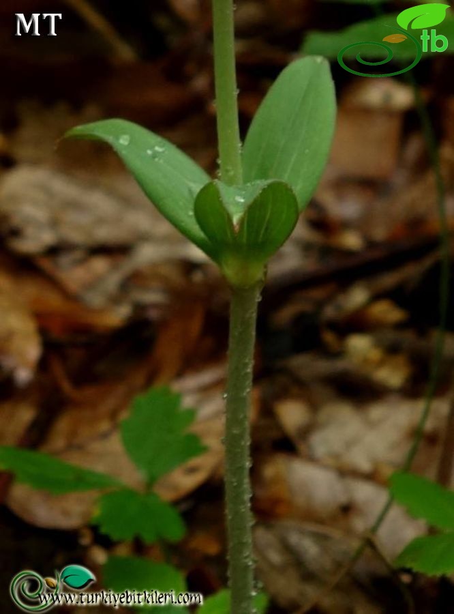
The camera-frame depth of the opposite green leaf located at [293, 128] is 16.2 cm.
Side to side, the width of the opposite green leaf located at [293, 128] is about 1.1 cm.
